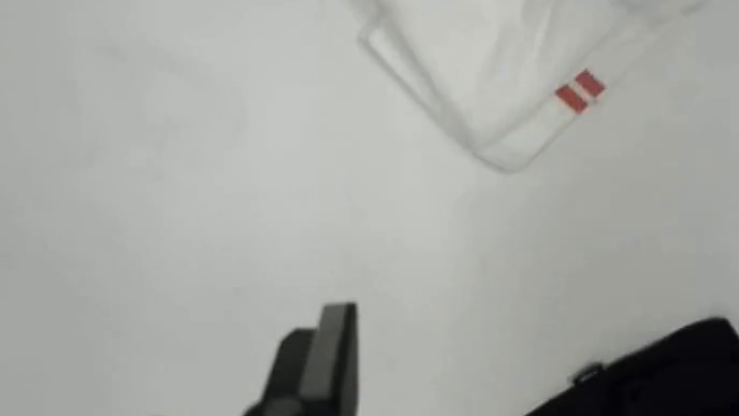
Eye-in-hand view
Query: Point column 592, row 152 or point column 8, row 227: which one is farther away from the camera?
Result: Point column 8, row 227
Query: how far point column 678, row 191 from point column 592, row 152
Result: Approximately 6.2 centimetres
Query: What's the distance from my viewpoint to point column 143, row 89?
Result: Approximately 57.4 centimetres
Query: Camera-to-point column 678, row 191 range?
Result: Approximately 50.5 centimetres
Query: what depth is point column 414, row 153 at
Result: Approximately 54.1 centimetres
Query: Checking: how far is point column 628, row 414 from my camera right now?
Result: Approximately 53.4 centimetres
